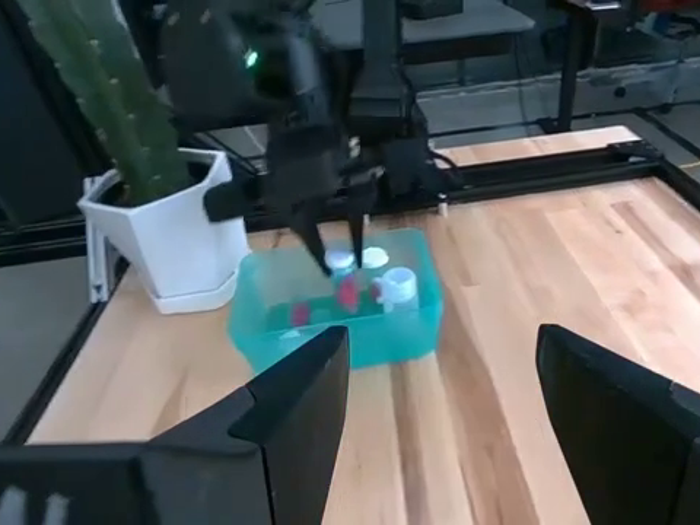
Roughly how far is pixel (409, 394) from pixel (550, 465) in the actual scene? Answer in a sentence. It comes to 124 mm.
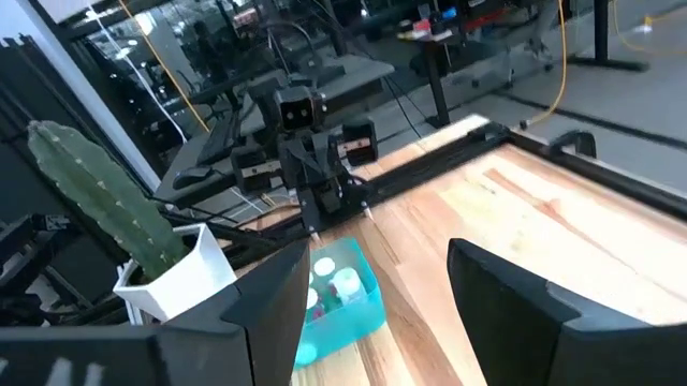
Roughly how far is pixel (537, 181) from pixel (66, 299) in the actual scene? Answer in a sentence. It comes to 3047 mm.
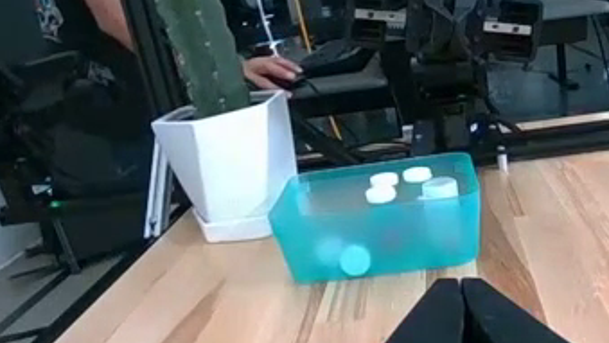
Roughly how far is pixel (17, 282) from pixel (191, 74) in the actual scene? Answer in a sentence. It comes to 2742 mm.
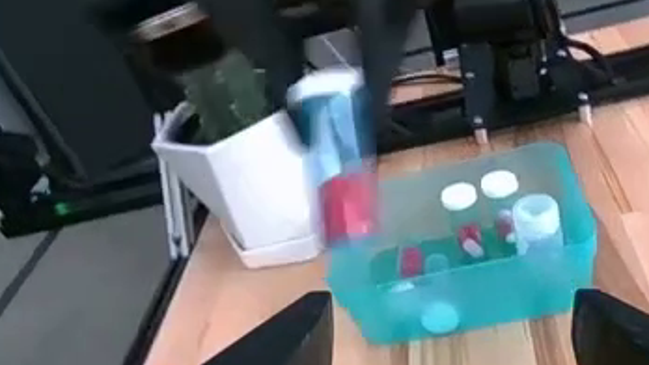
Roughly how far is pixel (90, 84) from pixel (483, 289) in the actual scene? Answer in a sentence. It comes to 2849 mm.
